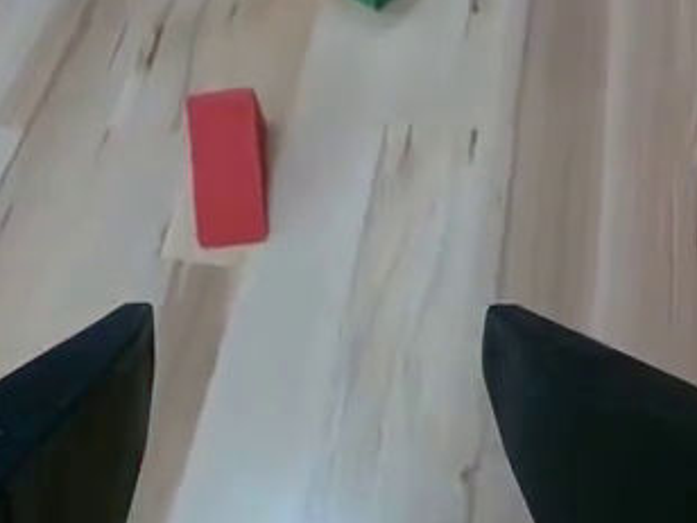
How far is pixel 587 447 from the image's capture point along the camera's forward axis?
85 millimetres

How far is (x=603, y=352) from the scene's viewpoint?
0.305ft

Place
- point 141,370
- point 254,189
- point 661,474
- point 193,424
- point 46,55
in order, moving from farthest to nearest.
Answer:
1. point 46,55
2. point 254,189
3. point 193,424
4. point 141,370
5. point 661,474

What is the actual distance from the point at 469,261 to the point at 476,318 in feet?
0.076

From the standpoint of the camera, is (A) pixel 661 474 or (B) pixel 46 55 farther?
(B) pixel 46 55

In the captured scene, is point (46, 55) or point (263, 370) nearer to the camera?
point (263, 370)

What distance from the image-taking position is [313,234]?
0.302 m

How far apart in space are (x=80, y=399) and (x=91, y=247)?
0.255 metres

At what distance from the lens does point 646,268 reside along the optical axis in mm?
281

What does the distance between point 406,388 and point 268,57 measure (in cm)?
17.2

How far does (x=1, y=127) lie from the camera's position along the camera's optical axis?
0.349m

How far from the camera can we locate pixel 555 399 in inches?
3.58

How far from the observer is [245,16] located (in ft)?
1.183

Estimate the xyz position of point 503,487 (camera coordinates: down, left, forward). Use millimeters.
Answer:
(74, -50, 254)

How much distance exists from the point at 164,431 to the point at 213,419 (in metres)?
0.020

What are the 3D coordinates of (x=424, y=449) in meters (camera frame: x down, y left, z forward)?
(0.064, -0.025, 0.261)

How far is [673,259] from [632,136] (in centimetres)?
5.4

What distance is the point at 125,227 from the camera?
31.4cm

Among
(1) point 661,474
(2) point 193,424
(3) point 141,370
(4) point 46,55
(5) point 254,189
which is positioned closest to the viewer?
(1) point 661,474

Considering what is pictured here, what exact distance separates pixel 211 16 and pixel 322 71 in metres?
0.073

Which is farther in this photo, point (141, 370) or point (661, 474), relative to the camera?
point (141, 370)

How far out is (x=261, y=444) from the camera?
0.267 m

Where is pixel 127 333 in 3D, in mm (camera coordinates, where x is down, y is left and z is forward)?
(9, 28, 91)
